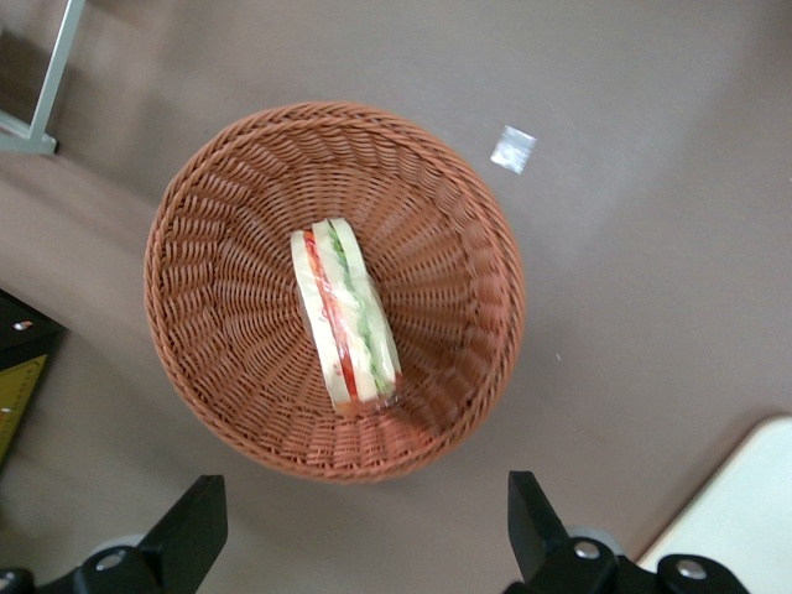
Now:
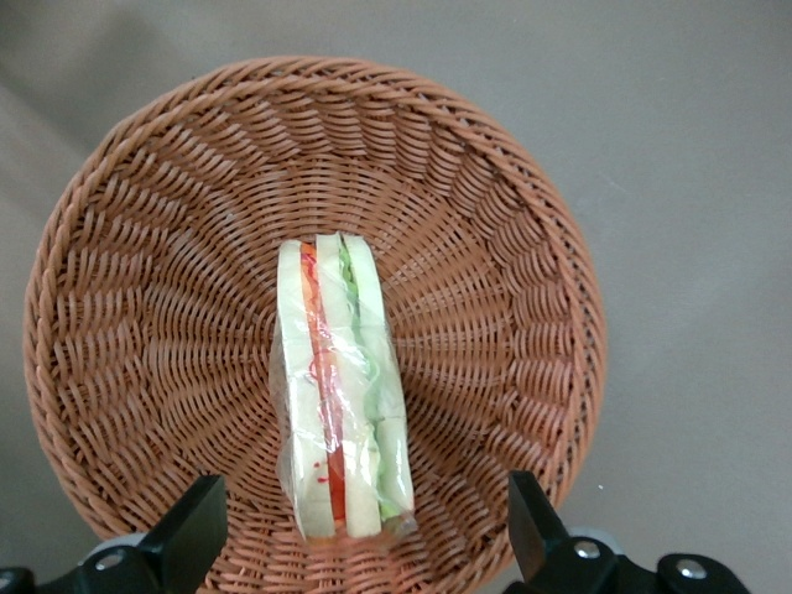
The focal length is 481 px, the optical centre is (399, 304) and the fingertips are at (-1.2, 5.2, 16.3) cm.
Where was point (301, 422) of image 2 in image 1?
[322, 345]
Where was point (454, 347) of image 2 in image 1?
[425, 279]
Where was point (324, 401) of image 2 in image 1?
[334, 329]
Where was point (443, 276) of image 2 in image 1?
[406, 231]
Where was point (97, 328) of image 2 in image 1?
[190, 317]
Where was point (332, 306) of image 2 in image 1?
[330, 270]
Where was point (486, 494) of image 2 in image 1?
[468, 375]
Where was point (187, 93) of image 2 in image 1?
[206, 151]
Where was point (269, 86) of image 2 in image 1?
[255, 134]
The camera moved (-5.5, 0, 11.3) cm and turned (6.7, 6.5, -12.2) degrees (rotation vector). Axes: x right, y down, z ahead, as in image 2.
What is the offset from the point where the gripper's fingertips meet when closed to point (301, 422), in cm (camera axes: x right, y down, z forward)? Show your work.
Match in image 1: (322, 345)
Lens distortion: small
With the camera's turn undone = (322, 345) rotated by (-6.7, -6.5, 12.2) degrees = (250, 380)
Disparity in x = 250 - 301 = -51 px
Pixels from centre = 250 - 399 = -149 px
Depth = (focal length * move right - pixels from centre * move ahead) / disparity = (481 * (-5.5) - (-149) * 11.3) / (-51) = (-2645.5 - (-1683.7)) / (-51) = -961.8 / (-51) = 18.9 cm
Right of the camera = (x - centre x) * depth / focal length = (301 - 399) * 18.9 / 481 = -3.9 cm
Down from the camera = (y - centre y) * depth / focal length = (422 - 304) * 18.9 / 481 = 4.6 cm
Offset = (right, down, depth) - fingertips = (-3.9, 4.6, 18.9) - (-1.2, 5.2, 16.3) = (-2.7, -0.6, 2.6) cm
Between the fingers? no
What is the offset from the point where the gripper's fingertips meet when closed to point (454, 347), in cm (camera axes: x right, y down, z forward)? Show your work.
Match in image 1: (425, 279)
Lens distortion: small
With the camera's turn undone = (425, 279) rotated by (-6.7, -6.5, 12.2) degrees = (369, 335)
Disparity in x = 369 - 454 = -85 px
Pixels from centre = 369 - 399 = -30 px
Depth = (focal length * move right - pixels from centre * move ahead) / disparity = (481 * (-5.5) - (-30) * 11.3) / (-85) = (-2645.5 - (-339)) / (-85) = -2306.5 / (-85) = 27.1 cm
Right of the camera = (x - centre x) * depth / focal length = (454 - 399) * 27.1 / 481 = 3.1 cm
Down from the camera = (y - centre y) * depth / focal length = (347 - 304) * 27.1 / 481 = 2.4 cm
Offset = (right, down, depth) - fingertips = (3.1, 2.4, 27.1) - (-1.2, 5.2, 16.3) = (4.3, -2.8, 10.8) cm
Between the fingers? no
